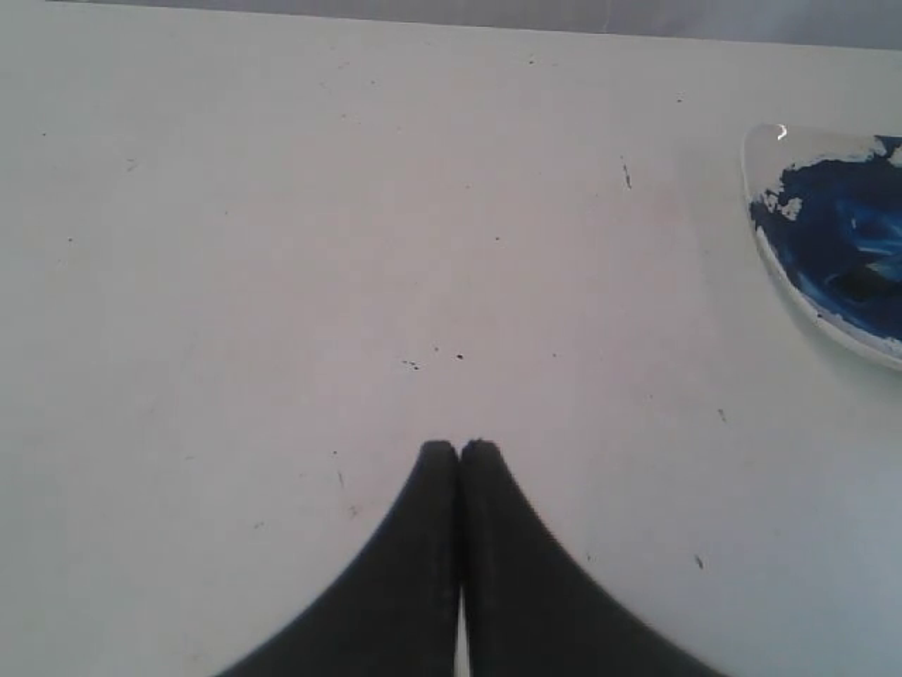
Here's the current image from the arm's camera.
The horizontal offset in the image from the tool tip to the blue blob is 215mm right.
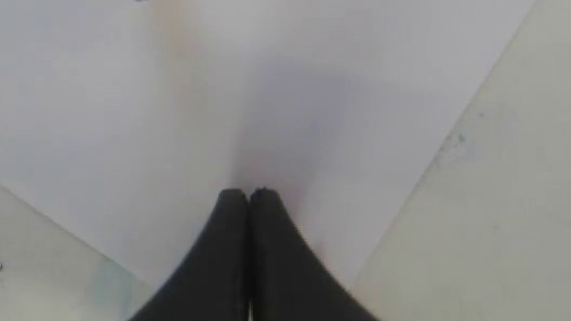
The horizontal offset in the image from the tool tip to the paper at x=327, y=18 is 21mm right.
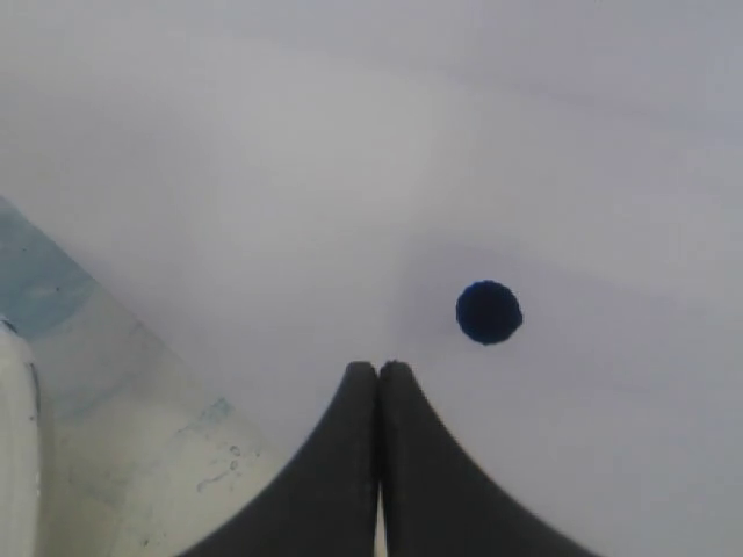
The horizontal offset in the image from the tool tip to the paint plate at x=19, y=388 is 78mm left.
